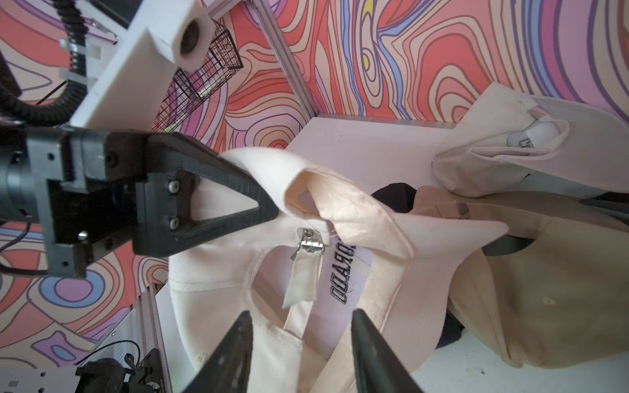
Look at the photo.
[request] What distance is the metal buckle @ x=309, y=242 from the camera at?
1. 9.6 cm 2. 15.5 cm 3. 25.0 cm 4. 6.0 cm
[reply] 2
